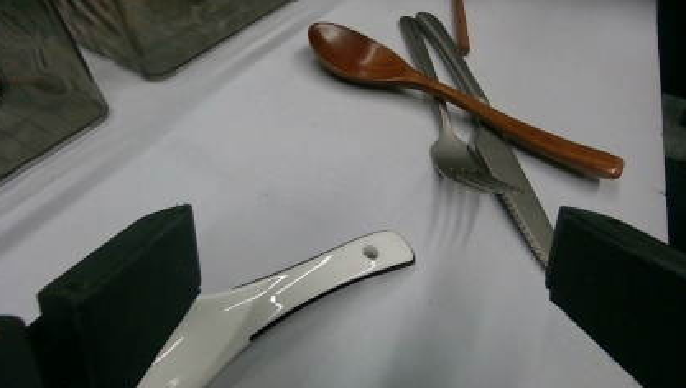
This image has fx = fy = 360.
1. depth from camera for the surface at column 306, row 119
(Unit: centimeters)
around 19.2cm
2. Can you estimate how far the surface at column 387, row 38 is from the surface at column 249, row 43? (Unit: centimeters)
around 9.5cm
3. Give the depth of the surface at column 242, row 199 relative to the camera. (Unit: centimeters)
around 15.6cm
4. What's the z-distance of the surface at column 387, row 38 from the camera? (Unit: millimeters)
around 252mm
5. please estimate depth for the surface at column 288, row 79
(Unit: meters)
around 0.213m
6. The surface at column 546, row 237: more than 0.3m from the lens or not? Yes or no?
no
